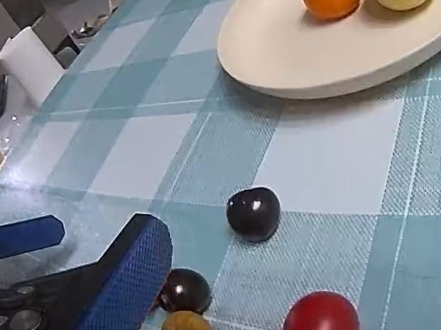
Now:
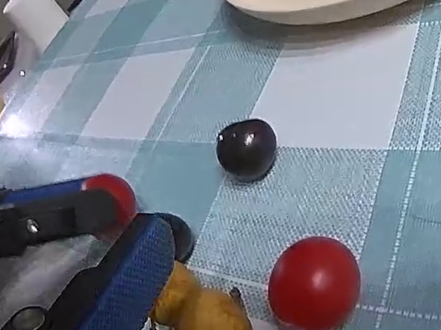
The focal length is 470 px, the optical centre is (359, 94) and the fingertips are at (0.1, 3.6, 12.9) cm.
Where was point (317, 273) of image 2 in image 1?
[322, 322]
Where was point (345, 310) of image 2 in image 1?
out of view
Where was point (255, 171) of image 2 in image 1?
[261, 233]
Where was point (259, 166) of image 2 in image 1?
[266, 229]
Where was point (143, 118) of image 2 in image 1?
[149, 178]
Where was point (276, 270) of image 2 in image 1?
[288, 320]
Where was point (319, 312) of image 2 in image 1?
out of view
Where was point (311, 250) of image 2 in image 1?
[316, 302]
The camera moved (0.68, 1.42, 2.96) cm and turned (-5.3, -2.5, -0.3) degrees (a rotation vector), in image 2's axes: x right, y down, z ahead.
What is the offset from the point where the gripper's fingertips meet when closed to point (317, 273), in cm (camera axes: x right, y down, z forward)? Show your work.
In image 1: (322, 322)
Lens distortion: significant, but it mostly cancels in the depth
With the camera's turn undone = (322, 322) rotated by (5.3, 2.5, 0.3) degrees = (343, 270)
Shift in x = 343 - 317 = 26 px
Pixels from centre = 343 - 359 = -16 px
Depth = (focal length * move right - pixels from centre * move ahead) / shift = (470 * 0.68 - (-16) * 2.96) / 26 = (319.6 - (-47.36)) / 26 = 366.96 / 26 = 14.1 cm
Right of the camera ≈ -1.4 cm
Down from the camera ≈ 5.7 cm
Offset = (right, down, depth) - fingertips = (-1.4, 5.7, 14.1) - (0.1, 3.6, 12.9) = (-1.5, 2.1, 1.2) cm
Between the fingers? no
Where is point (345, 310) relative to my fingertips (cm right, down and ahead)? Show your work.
In image 1: out of view, so can't triangulate
Estimated depth ≈ 13.9 cm
Right of the camera ≈ -0.5 cm
Down from the camera ≈ 6.9 cm
Offset = (right, down, depth) - fingertips = (-0.5, 6.9, 13.9) - (0.1, 3.6, 12.9) = (-0.6, 3.3, 1.0) cm
Between the fingers? no
